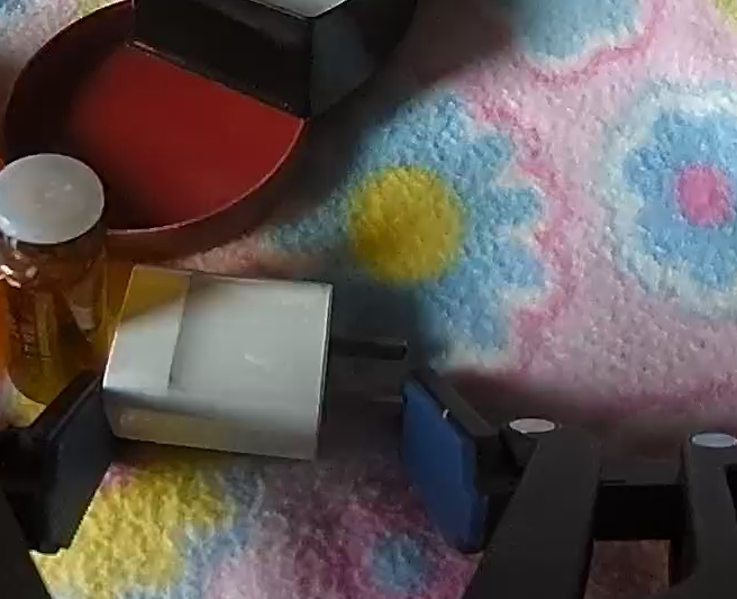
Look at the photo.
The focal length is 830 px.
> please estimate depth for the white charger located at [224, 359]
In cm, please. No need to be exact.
Approximately 13 cm.
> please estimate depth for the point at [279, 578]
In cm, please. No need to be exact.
Approximately 14 cm.
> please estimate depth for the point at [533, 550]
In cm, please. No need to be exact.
Approximately 7 cm.
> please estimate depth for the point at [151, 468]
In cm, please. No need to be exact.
Approximately 15 cm.
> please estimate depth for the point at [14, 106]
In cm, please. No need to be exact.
Approximately 19 cm.
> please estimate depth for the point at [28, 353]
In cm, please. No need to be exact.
Approximately 15 cm.
